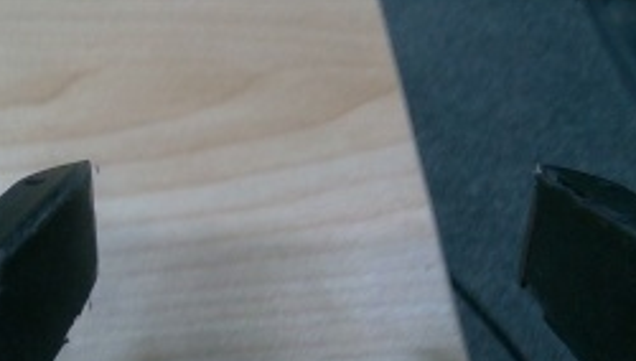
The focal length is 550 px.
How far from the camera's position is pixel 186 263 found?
0.123m

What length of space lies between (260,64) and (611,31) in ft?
3.815

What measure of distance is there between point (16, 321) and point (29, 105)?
3.88 inches

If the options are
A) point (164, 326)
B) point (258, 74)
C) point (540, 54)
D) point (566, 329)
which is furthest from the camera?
point (540, 54)

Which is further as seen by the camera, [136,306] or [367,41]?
[367,41]

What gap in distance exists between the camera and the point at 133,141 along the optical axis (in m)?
0.142

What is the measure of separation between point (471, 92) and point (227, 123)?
0.904 meters

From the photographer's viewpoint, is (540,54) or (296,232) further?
(540,54)

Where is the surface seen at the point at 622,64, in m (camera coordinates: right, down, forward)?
(0.554, -0.214, 1.081)

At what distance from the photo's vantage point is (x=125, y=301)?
0.117 meters

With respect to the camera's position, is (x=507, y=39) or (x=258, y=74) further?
(x=507, y=39)

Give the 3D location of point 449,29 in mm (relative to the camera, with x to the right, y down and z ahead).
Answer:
(248, -292, 1093)

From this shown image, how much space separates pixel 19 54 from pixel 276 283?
0.107m

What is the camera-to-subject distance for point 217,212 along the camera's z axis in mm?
132

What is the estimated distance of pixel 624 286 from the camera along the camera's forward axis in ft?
0.255

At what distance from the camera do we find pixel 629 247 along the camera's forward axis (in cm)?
7.7

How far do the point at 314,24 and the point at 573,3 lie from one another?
1.174m

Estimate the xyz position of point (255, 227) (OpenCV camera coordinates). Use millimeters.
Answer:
(-15, 11, 131)

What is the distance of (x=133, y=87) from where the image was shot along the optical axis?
0.153m

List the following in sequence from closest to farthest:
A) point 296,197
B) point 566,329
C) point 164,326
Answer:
point 566,329 → point 164,326 → point 296,197

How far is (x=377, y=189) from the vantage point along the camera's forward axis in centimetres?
14.1

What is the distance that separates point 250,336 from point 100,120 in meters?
0.073

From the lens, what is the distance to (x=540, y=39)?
43.38 inches
